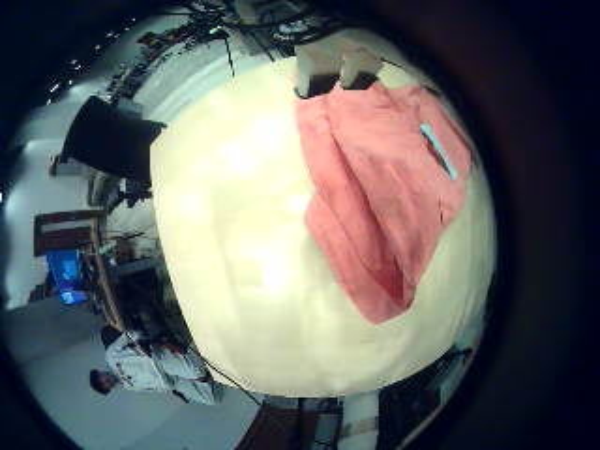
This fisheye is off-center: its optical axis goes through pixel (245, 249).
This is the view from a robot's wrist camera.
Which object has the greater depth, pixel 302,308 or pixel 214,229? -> Pixel 214,229
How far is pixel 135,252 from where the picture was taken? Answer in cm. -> About 180.7 cm
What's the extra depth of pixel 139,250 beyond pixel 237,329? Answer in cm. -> About 148.0 cm
